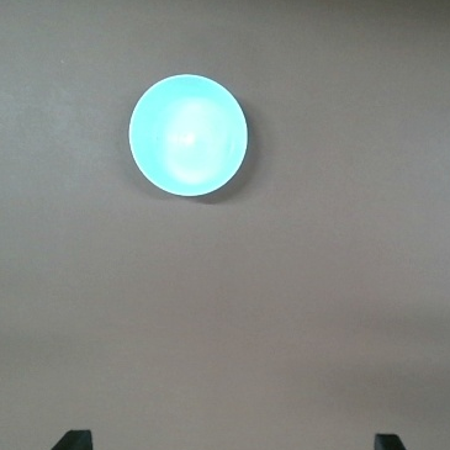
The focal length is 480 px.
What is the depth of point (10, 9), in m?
0.505
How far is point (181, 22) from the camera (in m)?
0.509
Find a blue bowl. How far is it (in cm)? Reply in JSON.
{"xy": [188, 126], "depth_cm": 51.6}
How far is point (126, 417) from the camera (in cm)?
56.9
